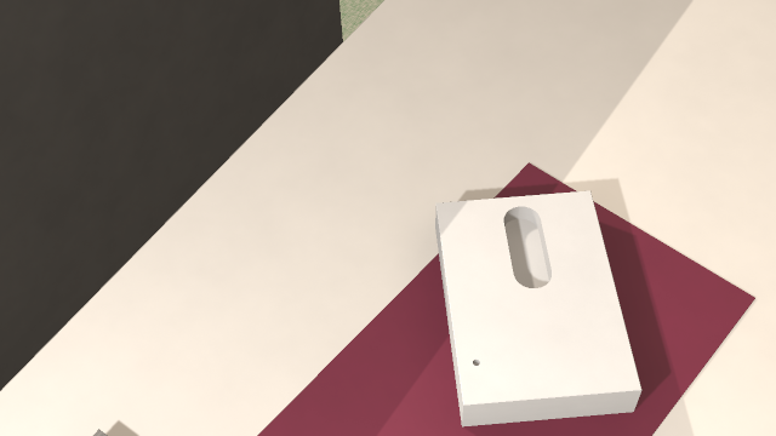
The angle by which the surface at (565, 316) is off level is 0 degrees.
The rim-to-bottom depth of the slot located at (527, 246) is 1.5 centimetres.
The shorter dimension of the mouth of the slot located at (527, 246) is 2.7 centimetres.
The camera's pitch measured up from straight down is 37 degrees.
